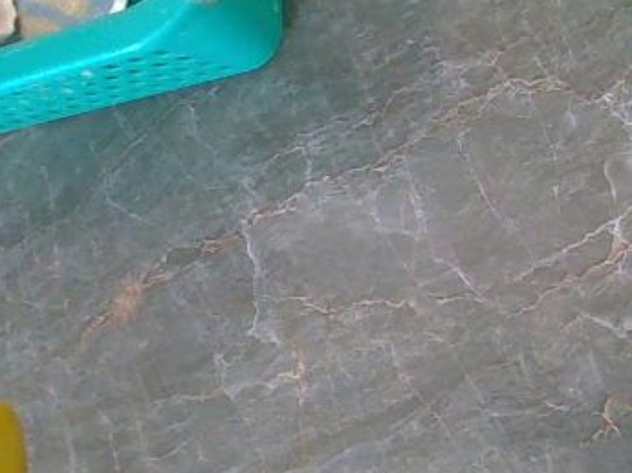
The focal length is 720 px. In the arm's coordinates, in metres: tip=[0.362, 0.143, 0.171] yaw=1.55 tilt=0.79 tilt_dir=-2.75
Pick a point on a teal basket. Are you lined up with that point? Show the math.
Teal basket: pixel (119, 57)
Where the gripper would land if lowered vertically: (556, 382)
Error right in the picture: about -0.094 m
Error up in the picture: about 0.086 m
Picture right, in the arm's axes = (cos(yaw), sin(yaw)) = (cos(1.55), sin(1.55)) = (0.021, 1.000)
Picture up, in the arm's axes = (-sin(yaw), cos(yaw)) = (-1.000, 0.021)
Move = error right * picture right + error up * picture up = -0.094 * (0.021, 1.000) + 0.086 * (-1.000, 0.021) = (-0.088, -0.092) m
New position = tip + move = (0.362, 0.143) + (-0.088, -0.092) = (0.274, 0.051) m
Length of the move = sqrt((-0.088)^2 + (-0.092)^2) = 0.127 m
Lined up (within 0.02 m)? 0.127 >= 0.02, so no
